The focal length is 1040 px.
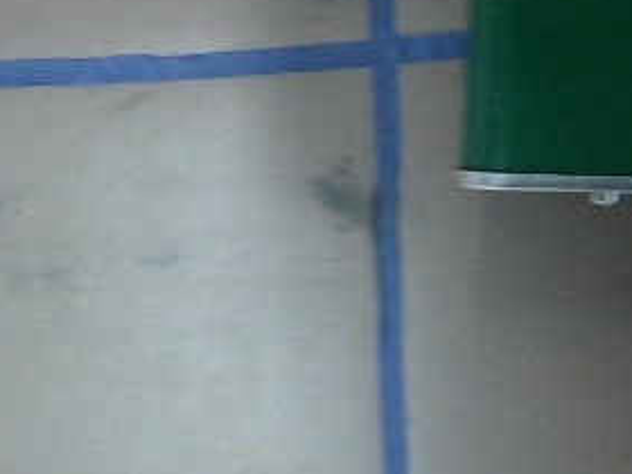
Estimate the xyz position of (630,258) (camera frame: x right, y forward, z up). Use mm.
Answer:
(118, 410, -8)

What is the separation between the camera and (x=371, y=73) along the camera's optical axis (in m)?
0.398

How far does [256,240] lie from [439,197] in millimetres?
72

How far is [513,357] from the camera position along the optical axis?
41.8cm

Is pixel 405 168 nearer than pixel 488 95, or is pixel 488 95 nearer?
pixel 488 95

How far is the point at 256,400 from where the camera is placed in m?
0.423

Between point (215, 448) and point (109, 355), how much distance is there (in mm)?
58

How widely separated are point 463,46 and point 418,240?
75 mm

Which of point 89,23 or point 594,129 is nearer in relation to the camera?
point 594,129

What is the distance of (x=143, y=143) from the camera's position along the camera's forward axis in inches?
15.92

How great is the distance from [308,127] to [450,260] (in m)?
0.075

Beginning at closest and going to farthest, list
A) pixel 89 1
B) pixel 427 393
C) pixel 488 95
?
pixel 488 95 < pixel 89 1 < pixel 427 393

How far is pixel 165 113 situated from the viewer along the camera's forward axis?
40.2cm

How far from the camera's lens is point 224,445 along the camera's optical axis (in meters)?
0.426

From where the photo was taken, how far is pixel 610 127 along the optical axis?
0.331 m

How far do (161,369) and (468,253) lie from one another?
130mm

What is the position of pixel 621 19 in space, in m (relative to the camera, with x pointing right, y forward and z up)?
(0.091, 0.327, 0.065)

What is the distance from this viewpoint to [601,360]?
16.44 inches

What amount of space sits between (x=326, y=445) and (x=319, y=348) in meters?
0.041

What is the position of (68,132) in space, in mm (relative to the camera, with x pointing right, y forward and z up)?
(-97, 404, 41)

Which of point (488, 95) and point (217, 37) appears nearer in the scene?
point (488, 95)

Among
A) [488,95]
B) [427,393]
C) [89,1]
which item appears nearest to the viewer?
[488,95]

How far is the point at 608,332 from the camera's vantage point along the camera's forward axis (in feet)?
1.364
